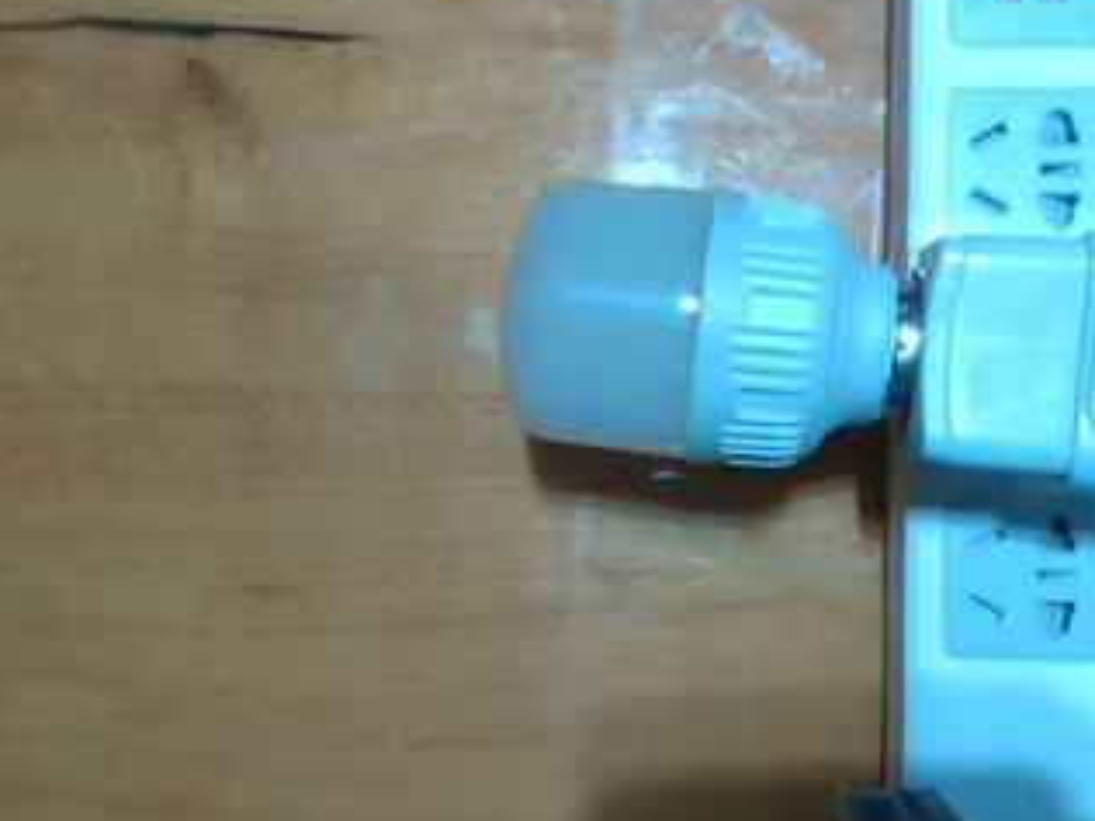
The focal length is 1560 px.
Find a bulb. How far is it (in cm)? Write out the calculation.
Location: (698, 310)
Endpoints: (503, 312), (897, 340)
Size in the image = √((897 - 503)² + (340 - 312)²) = 395 px
Real size ≈ 6.9 cm
Depth = focal length · real size / size in the image = 1560 · 6.9 / 395 = 27.3 cm
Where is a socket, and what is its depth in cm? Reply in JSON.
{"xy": [1030, 133], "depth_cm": 32.2}
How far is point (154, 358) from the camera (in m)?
0.36
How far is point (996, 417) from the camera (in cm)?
26.1
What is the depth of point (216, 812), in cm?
35.5
